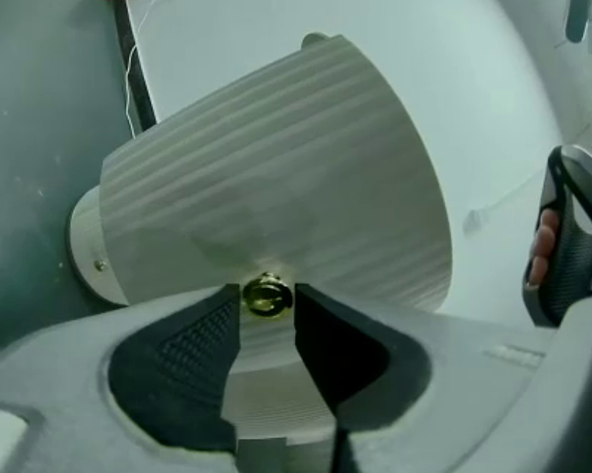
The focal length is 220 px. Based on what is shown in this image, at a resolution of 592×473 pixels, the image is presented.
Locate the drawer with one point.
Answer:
(279, 171)

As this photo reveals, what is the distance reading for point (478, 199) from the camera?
850 mm

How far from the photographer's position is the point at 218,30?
2.246 ft

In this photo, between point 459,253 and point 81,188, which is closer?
point 81,188

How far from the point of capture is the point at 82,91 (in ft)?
1.694

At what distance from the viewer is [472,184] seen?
83.5 cm

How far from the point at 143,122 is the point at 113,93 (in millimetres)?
202

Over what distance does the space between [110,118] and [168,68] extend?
0.359 metres

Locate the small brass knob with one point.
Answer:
(266, 298)

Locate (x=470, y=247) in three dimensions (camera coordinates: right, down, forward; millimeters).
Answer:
(797, 89, 908)

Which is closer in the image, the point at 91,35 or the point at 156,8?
the point at 91,35

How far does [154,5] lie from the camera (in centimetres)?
61.6

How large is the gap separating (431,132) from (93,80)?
1.475m

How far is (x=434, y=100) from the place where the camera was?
75.0 cm

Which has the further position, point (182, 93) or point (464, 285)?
point (464, 285)

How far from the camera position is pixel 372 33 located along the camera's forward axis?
680 mm

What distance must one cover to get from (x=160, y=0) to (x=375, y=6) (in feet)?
3.714

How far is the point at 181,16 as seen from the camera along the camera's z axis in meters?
0.653

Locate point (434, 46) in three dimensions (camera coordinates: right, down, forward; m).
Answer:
(0.660, -0.806, 0.679)
